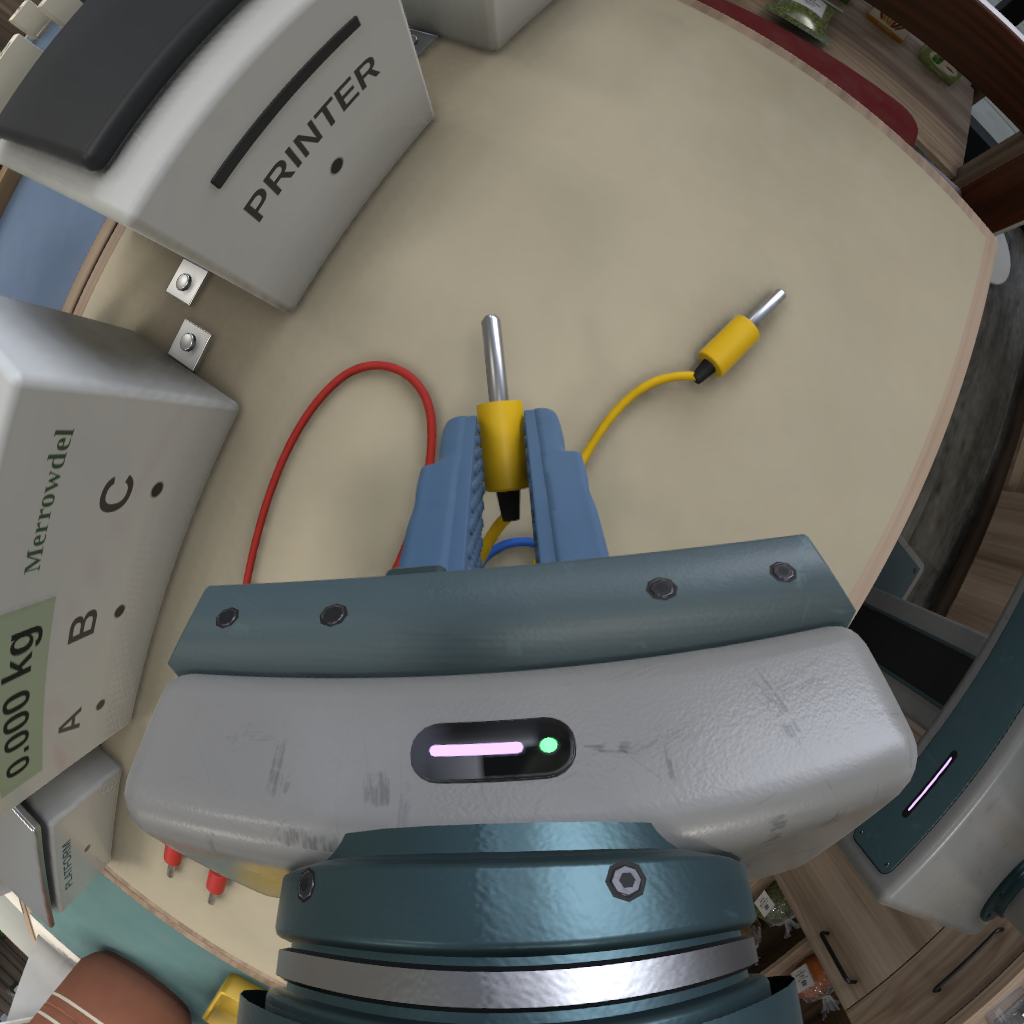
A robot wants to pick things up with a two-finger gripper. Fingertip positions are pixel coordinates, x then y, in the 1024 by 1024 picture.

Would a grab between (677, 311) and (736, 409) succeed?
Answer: Yes

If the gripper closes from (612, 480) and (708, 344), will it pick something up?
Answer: No

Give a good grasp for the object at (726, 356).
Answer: [[683, 346], [719, 393]]

